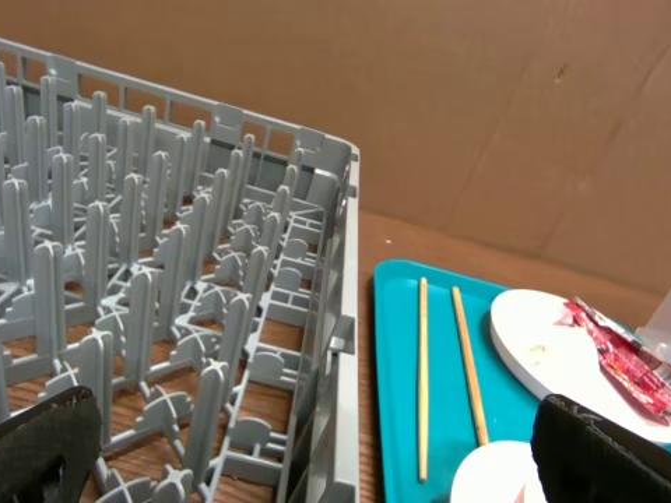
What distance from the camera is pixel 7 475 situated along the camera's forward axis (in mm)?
66

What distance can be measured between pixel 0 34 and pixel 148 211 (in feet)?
1.210

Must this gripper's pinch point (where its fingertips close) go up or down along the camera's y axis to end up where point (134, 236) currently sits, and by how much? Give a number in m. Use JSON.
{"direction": "up", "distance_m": 0.045}

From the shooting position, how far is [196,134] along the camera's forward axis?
47.4 cm

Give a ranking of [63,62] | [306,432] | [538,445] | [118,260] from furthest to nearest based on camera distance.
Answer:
[63,62], [118,260], [306,432], [538,445]

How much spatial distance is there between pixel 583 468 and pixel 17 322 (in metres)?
0.302

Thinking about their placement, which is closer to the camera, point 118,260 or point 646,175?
point 118,260

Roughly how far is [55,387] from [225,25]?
1.451 ft

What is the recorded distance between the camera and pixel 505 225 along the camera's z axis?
2.086 feet

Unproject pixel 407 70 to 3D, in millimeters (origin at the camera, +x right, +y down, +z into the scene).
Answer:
(85, -214, 541)

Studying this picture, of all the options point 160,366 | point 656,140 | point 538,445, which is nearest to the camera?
point 538,445

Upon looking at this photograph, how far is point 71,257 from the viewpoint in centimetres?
32.0

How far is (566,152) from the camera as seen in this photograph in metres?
0.583

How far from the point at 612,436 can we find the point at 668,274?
733 millimetres

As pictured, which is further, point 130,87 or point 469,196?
point 469,196

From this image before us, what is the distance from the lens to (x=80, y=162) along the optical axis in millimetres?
452

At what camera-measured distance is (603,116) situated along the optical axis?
22.03 inches

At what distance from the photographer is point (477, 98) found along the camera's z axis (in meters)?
0.554

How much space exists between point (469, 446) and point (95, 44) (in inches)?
23.17

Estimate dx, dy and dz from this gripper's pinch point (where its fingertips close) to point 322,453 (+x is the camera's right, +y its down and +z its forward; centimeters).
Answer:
(-0.1, 4.5, 8.3)

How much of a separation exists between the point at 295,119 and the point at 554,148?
0.329m

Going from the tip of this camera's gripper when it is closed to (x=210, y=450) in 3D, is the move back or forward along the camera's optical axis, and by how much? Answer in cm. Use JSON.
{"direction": "forward", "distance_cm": 11.7}

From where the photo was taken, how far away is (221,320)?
0.333m

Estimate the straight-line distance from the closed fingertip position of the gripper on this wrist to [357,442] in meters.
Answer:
0.085

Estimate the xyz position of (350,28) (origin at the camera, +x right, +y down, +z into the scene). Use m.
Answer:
(0.016, -0.255, 0.520)

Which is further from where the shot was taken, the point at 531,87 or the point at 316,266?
the point at 531,87

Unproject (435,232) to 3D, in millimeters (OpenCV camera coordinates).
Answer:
(136, -26, 628)
